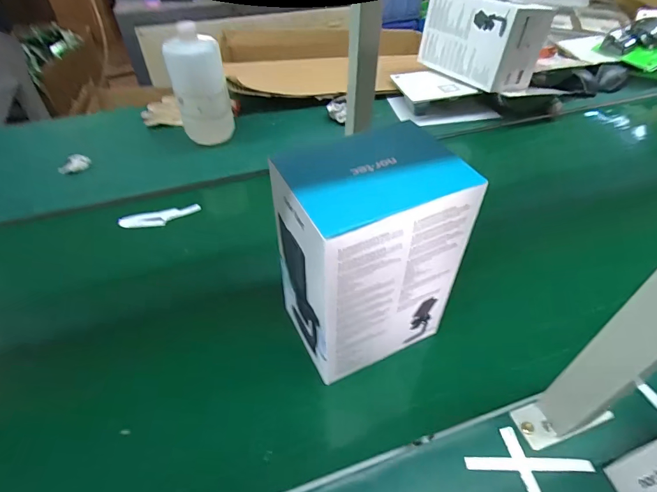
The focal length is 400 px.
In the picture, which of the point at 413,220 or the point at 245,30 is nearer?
the point at 413,220

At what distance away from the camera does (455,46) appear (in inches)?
33.72

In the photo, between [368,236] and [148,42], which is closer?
[368,236]

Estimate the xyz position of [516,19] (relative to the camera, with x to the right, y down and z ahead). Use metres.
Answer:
(0.346, -0.418, 0.733)

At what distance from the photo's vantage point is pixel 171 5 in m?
1.62

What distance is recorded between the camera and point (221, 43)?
4.278 feet

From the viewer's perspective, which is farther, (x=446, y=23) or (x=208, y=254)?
(x=446, y=23)

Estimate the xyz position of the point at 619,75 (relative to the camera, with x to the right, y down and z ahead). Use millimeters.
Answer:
(687, -403, 938)

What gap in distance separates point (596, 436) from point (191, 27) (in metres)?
0.81

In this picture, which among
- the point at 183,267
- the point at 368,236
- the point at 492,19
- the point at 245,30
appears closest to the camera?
the point at 368,236

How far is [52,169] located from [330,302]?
2.134ft

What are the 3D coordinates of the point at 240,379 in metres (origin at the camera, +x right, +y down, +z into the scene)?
(-0.125, 0.191, 0.567)

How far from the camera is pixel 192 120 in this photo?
29.27 inches

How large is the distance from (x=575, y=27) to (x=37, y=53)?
8.513 feet

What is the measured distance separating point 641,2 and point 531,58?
5.627ft

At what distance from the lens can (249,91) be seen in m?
0.84

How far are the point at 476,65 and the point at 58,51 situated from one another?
2.45 metres

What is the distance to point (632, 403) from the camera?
0.42 metres

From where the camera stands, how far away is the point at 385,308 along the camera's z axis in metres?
0.38

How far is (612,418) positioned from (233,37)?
1402 mm

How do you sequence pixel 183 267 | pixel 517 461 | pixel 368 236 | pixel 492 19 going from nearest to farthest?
pixel 368 236 → pixel 517 461 → pixel 183 267 → pixel 492 19

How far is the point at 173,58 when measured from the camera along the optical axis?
669mm

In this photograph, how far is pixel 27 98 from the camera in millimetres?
1730
